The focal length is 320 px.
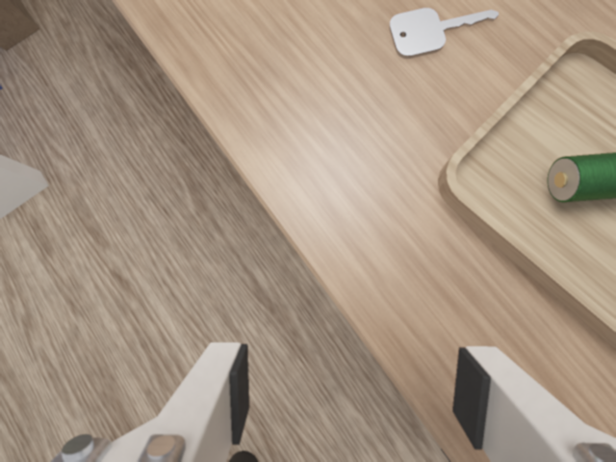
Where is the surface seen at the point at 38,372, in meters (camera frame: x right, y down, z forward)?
(-0.797, 0.418, 0.947)

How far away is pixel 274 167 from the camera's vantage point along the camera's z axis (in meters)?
0.171

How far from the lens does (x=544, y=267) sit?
0.141 metres

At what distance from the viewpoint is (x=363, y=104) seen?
17.4cm

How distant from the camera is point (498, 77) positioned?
172mm

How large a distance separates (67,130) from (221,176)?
22.59 inches

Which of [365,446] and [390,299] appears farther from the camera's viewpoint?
[365,446]

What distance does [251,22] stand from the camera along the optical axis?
0.619ft

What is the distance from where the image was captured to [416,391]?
0.481ft

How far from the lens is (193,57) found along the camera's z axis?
187 millimetres

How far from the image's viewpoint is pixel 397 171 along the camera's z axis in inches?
6.54

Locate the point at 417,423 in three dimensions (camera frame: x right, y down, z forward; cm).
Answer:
(29.3, 51.5, 85.7)

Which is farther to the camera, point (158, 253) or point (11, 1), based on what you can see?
point (11, 1)

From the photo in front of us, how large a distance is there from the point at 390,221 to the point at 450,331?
0.059 m

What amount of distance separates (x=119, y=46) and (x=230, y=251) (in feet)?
2.813

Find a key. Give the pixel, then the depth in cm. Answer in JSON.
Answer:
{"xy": [427, 30], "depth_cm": 17.7}

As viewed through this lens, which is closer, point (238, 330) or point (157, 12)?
point (157, 12)

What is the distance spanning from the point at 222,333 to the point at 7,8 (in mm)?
1301
